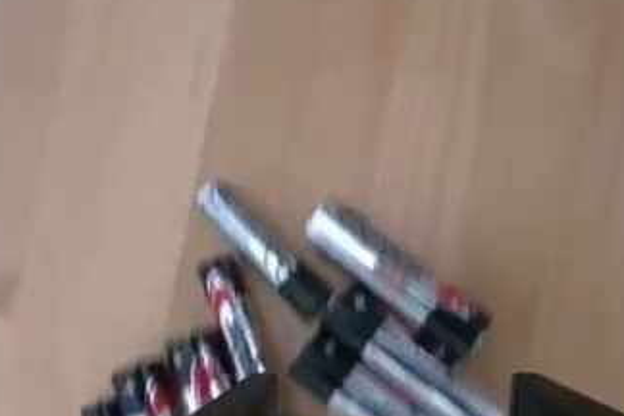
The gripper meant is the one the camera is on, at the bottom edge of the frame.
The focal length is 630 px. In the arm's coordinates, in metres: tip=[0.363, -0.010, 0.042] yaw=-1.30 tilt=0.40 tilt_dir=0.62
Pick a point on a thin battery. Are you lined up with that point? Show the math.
Thin battery: at (293, 280)
Going straight down, the gripper lands at: (414, 381)
Gap right in the image ~ -0.029 m
Gap up in the image ~ 0.024 m
Image right, in the arm's axes = (cos(yaw), sin(yaw)) = (cos(-1.30), sin(-1.30)) = (0.267, -0.964)
Image up, in the arm's axes = (-sin(yaw), cos(yaw)) = (0.964, 0.267)
Move = gap right * image right + gap up * image up = -0.029 * (0.267, -0.964) + 0.024 * (0.964, 0.267) = (0.015, 0.034) m
New position = tip + move = (0.363, -0.010) + (0.015, 0.034) = (0.378, 0.024) m
Length of the move = sqrt(0.015**2 + 0.034**2) = 0.037 m
Lined up (within 0.02 m)? 0.037 >= 0.02, so no
